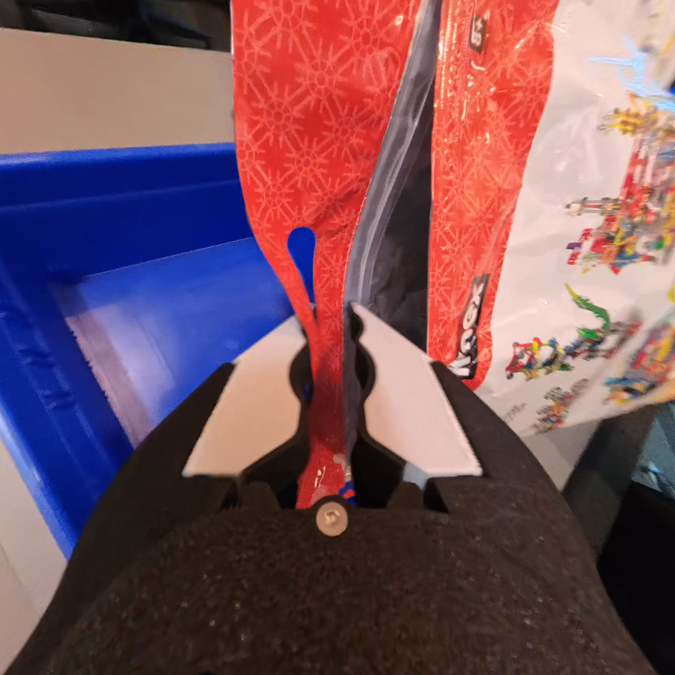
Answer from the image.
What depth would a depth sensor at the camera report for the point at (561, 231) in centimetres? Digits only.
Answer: 15
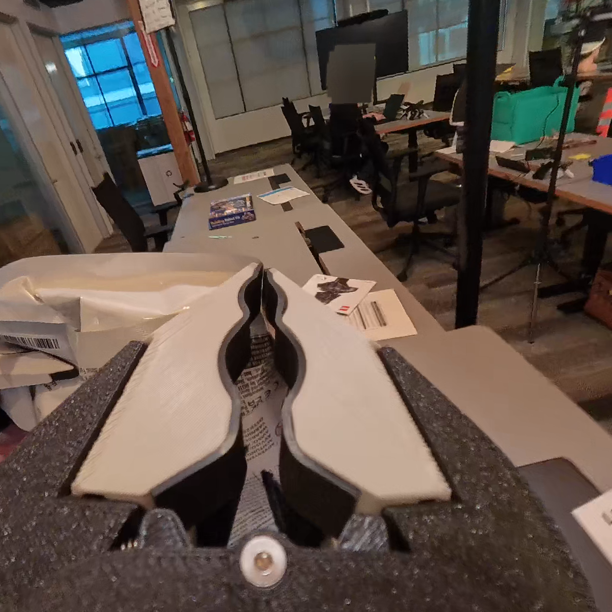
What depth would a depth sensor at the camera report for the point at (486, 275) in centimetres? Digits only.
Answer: 272
